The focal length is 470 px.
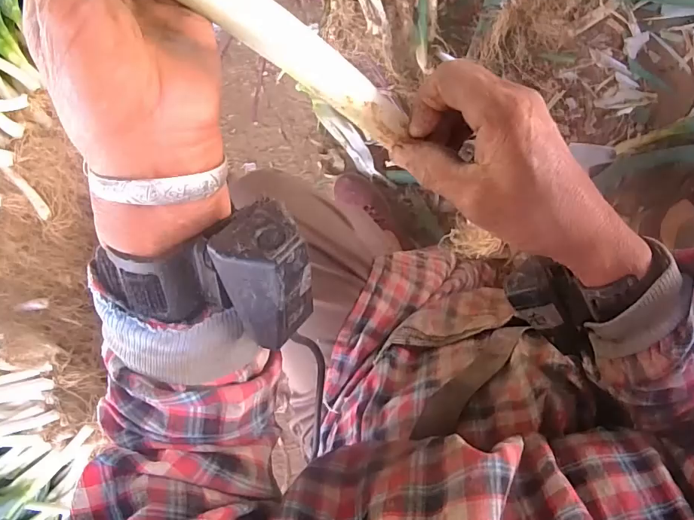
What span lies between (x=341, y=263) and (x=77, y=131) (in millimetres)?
362

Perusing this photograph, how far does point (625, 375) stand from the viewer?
23.2 centimetres

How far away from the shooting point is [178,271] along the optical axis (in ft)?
0.60

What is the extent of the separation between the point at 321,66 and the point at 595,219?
159mm

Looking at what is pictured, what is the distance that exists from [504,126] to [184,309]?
172mm

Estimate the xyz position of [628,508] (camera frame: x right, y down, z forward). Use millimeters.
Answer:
(138, 132, 179)

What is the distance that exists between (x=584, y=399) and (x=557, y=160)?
188mm

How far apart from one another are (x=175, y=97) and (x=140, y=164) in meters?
0.03

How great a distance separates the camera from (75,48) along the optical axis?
121mm

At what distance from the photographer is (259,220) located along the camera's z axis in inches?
6.71

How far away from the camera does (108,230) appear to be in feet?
0.57

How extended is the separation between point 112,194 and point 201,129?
0.04 m

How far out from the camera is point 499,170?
219 millimetres

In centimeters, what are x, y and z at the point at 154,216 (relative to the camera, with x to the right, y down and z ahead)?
(-7.5, -1.5, 16.9)

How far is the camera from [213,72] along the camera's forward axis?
0.16 m

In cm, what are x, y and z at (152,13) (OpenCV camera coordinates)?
(-8.2, -9.8, 15.9)

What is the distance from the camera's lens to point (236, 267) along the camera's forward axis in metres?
0.17

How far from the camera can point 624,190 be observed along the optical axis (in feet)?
2.41
